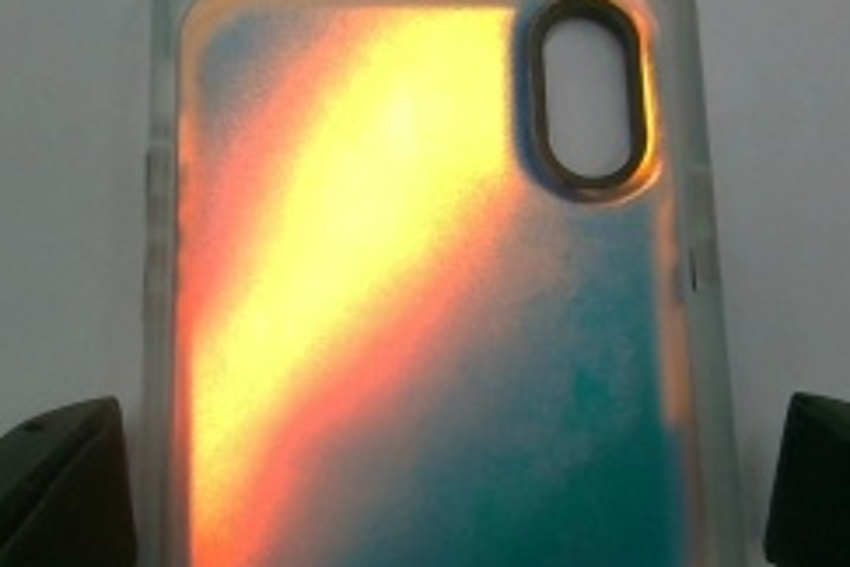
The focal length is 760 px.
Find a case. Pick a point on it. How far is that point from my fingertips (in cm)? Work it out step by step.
Where the fingertips would meet: at (440, 435), depth ≈ 11.4 cm
Case: at (421, 421), depth ≈ 10.4 cm
Ahead = object depth − fingertip depth = 10.4 − 11.4 = -1.0 cm
Right of the fingertips ≈ -0.3 cm
Down from the fingertips ≈ -0.2 cm
Distance = √(ahead² + right² + down²) = √((-1.0)² + (-0.3)² + (-0.2)²) = 1.1 cm
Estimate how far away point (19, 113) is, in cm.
10.9
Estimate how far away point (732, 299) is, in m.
0.112
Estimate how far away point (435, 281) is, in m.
0.108
